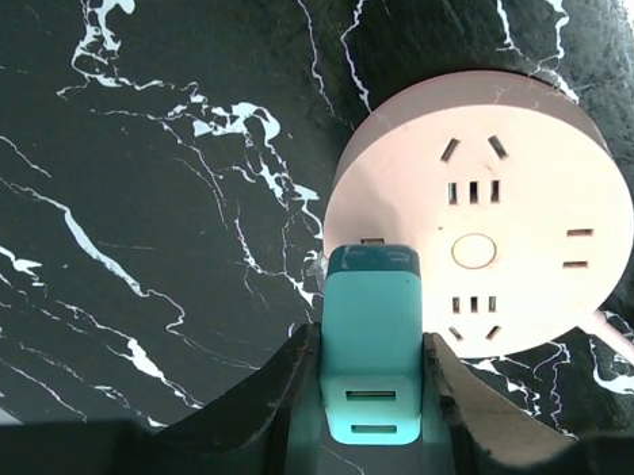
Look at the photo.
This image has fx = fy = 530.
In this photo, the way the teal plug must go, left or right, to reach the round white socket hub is right.
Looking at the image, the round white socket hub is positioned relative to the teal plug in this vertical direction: up.
